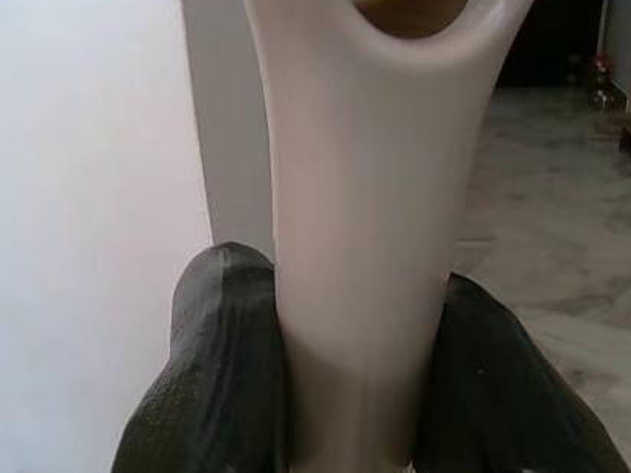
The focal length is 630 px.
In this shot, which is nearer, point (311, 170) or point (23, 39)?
point (311, 170)

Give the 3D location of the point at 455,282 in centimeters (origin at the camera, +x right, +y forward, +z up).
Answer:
(1.9, 8.3, -0.6)

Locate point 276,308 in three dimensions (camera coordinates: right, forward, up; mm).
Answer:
(-5, 74, -9)

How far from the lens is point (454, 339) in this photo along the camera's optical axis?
7.4 cm

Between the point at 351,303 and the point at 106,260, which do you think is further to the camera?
the point at 106,260

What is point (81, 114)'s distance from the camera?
0.470 metres

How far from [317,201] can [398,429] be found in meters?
0.035

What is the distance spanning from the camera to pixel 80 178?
1.640ft

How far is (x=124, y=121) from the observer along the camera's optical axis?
46.3cm

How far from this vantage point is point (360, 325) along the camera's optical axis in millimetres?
69

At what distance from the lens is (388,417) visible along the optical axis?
7.8cm

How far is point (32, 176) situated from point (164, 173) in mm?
127

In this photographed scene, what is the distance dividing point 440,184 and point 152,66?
16.17 inches

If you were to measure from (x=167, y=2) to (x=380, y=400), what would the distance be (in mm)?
396

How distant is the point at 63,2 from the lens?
16.97 inches

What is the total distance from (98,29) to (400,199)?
0.428m

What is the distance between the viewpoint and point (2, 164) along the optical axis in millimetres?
519

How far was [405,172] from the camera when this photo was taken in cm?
6.2

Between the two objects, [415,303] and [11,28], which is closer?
[415,303]

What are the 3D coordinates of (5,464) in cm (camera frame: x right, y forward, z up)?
(-39.2, 76.6, -28.9)
